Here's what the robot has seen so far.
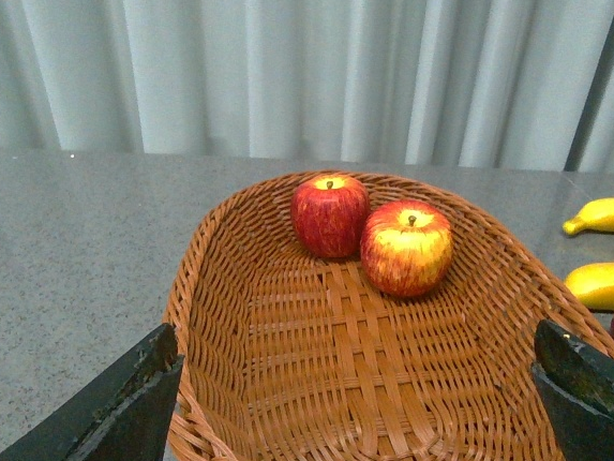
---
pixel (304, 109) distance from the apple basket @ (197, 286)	0.459 meters.
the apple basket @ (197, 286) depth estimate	0.270 meters.
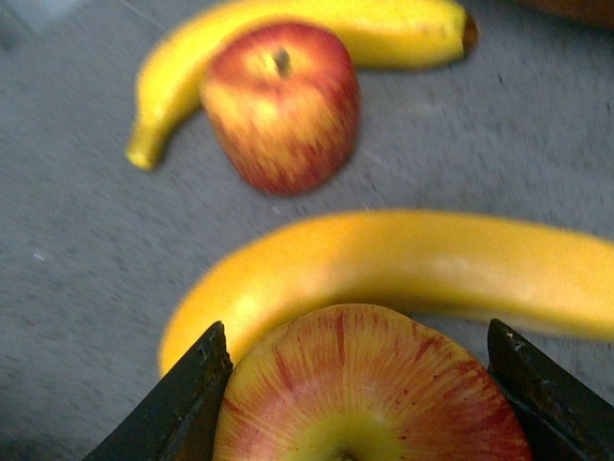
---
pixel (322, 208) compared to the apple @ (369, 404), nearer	The apple @ (369, 404).
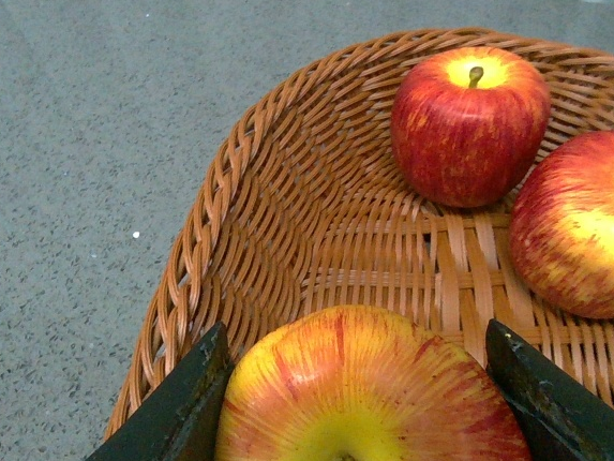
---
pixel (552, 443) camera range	0.071 meters.
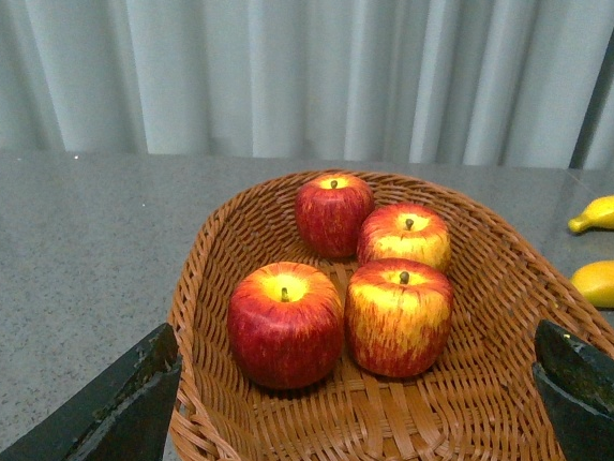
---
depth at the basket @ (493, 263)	0.320 meters.
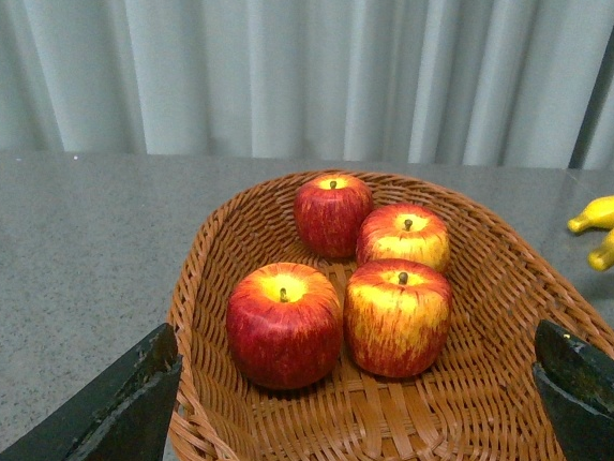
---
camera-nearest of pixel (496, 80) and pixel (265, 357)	Pixel (265, 357).
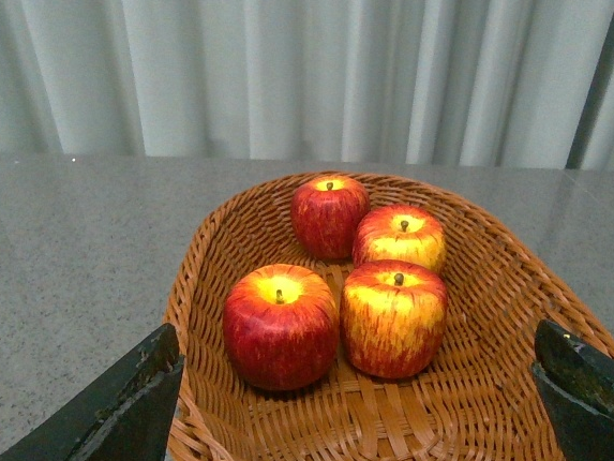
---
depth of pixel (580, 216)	0.504 meters.
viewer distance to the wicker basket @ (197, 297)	0.267 meters.
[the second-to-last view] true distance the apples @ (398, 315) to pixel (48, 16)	0.625 meters.
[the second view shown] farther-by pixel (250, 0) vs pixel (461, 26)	0.034 meters.
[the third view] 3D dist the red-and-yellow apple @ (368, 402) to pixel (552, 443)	0.031 meters.
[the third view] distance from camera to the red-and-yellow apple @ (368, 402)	0.077 meters.
